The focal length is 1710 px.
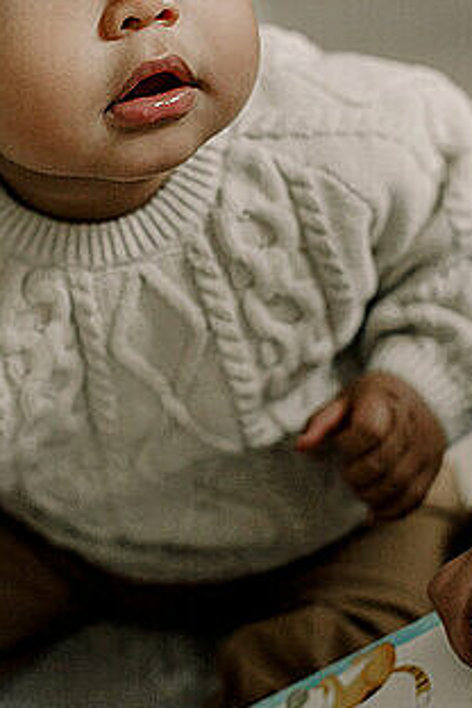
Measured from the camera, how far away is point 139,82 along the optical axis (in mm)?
482

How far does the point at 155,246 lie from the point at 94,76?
106 mm

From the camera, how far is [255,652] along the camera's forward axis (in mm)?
641

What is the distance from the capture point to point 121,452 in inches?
24.0

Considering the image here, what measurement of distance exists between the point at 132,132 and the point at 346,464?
7.4 inches

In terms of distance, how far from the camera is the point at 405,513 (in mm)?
651

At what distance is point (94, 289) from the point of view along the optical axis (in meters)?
0.57

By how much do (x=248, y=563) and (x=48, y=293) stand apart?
0.50 feet

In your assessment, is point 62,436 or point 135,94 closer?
point 135,94

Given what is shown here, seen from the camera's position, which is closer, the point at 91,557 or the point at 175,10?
the point at 175,10

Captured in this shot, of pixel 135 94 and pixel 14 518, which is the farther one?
pixel 14 518

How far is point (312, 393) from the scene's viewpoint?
62cm

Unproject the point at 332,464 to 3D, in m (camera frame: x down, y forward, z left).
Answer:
(0.04, 0.64, -0.04)

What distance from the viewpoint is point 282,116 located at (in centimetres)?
59

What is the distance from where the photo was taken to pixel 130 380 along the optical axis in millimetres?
592

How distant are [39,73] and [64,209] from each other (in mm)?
93

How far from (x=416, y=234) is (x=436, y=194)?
2 centimetres

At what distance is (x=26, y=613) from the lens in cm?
68

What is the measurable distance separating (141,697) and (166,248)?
192mm

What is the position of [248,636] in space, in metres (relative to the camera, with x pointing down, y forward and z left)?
(0.11, 0.65, 0.00)

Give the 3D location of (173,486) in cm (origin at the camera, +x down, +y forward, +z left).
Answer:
(5, 63, 2)
